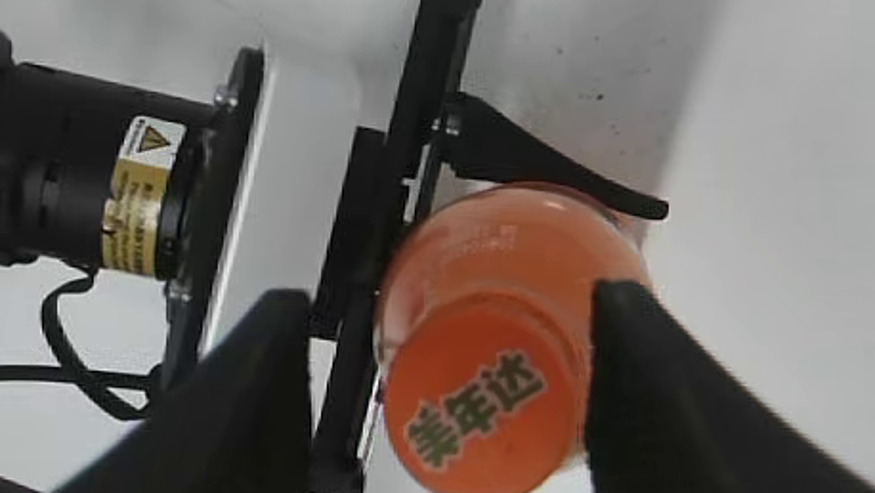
1. In 3D, how far are the fingertips from the cap located at (480,419)?
Around 1.7 centimeters.
